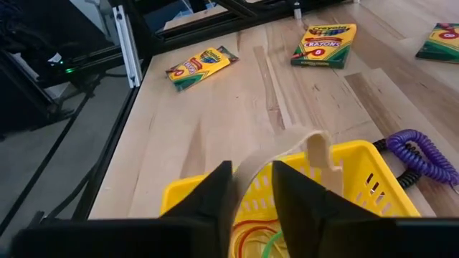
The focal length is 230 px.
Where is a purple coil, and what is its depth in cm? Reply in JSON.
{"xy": [439, 169], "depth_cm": 17.3}
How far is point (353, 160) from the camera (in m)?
0.161
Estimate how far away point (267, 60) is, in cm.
36.5
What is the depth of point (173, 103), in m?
0.354
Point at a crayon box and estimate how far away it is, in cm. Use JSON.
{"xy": [323, 50], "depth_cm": 32.3}
